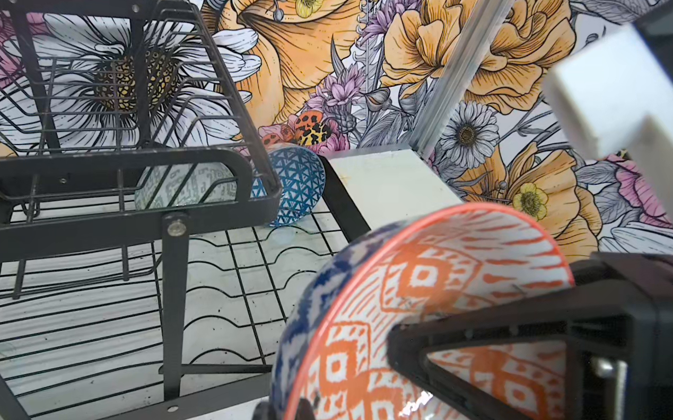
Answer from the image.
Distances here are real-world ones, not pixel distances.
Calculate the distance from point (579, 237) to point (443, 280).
57.4 cm

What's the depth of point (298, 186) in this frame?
47.4 cm

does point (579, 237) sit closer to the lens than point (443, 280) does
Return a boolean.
False

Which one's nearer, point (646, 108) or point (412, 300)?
Point (646, 108)

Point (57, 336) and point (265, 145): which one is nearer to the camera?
Point (57, 336)

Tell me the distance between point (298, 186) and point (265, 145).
17.6 cm

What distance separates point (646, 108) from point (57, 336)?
41.8 cm

